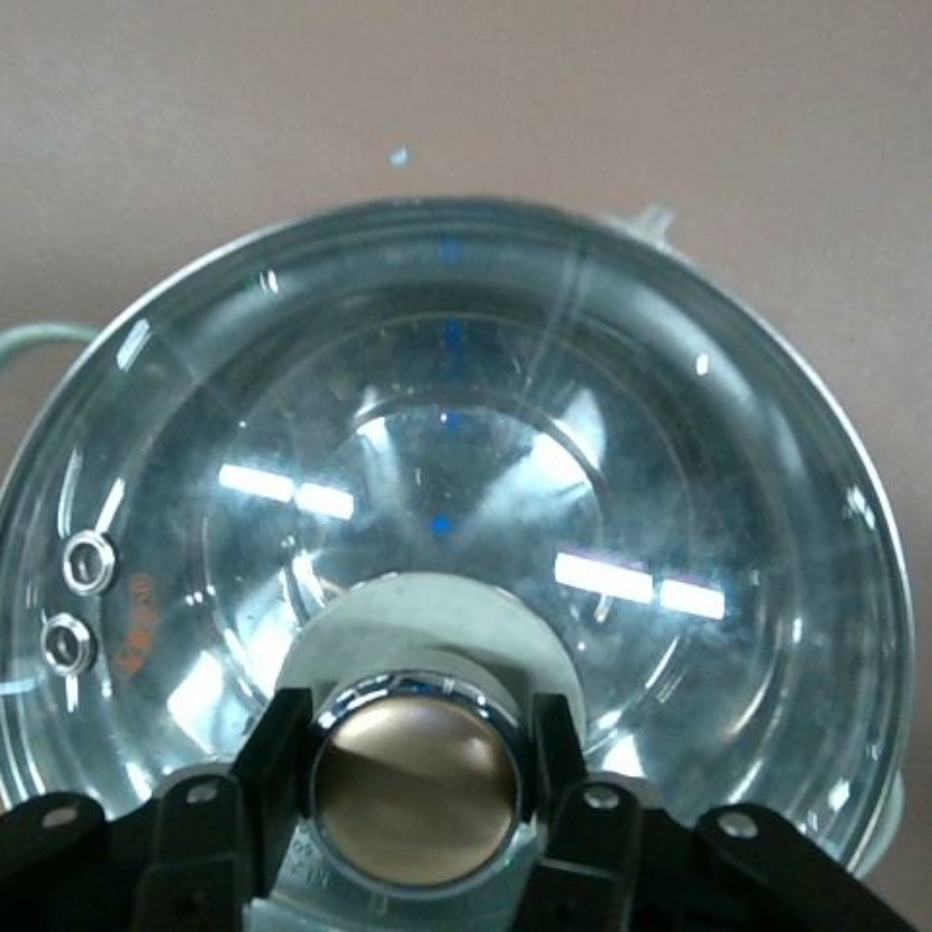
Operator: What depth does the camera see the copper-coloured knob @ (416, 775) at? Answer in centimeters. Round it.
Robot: Roughly 14 centimeters
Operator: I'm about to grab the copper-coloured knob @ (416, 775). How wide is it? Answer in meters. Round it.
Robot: Roughly 0.04 meters
